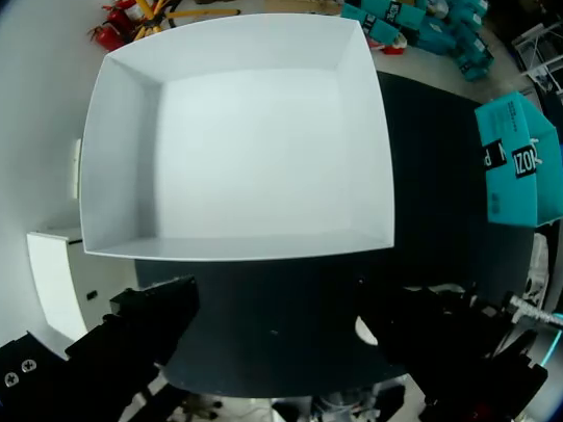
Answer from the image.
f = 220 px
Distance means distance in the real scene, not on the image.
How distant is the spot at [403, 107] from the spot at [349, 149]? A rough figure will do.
17 centimeters
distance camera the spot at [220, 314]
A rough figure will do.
35 centimeters
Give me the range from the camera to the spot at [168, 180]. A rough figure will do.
33 centimeters
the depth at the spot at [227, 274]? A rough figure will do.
35 centimeters
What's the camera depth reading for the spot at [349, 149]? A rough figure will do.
32 centimeters
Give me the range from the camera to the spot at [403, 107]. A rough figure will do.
35 centimeters
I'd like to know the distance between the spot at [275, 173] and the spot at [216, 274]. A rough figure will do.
19 centimeters
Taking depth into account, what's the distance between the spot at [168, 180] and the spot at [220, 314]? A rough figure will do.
25 centimeters
